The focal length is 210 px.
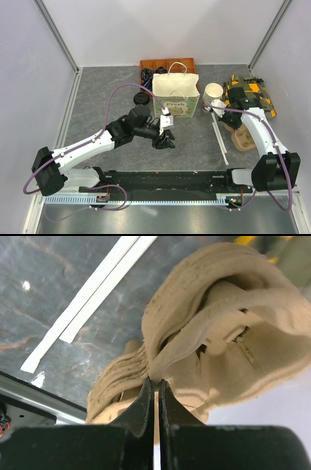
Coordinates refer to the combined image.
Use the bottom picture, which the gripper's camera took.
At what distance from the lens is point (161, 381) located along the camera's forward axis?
0.138 m

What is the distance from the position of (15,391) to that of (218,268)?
0.300 m

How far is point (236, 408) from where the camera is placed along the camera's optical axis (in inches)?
15.21

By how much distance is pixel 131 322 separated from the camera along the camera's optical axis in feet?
0.842

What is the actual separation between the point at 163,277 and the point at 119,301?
0.178 ft

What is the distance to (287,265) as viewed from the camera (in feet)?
0.722

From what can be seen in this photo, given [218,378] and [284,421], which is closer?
[218,378]

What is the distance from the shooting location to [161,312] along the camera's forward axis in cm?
13.7

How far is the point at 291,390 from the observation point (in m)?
0.350

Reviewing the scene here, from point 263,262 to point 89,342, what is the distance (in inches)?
8.20

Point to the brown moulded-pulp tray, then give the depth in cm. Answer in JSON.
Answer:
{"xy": [232, 332], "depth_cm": 16.1}

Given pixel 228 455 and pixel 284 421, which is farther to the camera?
pixel 284 421

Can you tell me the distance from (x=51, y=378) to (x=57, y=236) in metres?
0.178

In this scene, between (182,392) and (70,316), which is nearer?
(182,392)

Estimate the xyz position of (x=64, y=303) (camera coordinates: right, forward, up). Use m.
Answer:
(-0.095, 0.223, 0.052)

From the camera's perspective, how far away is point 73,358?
0.273 m

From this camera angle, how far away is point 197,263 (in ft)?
0.412

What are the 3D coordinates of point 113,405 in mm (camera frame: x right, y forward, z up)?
(-32, 163, -40)
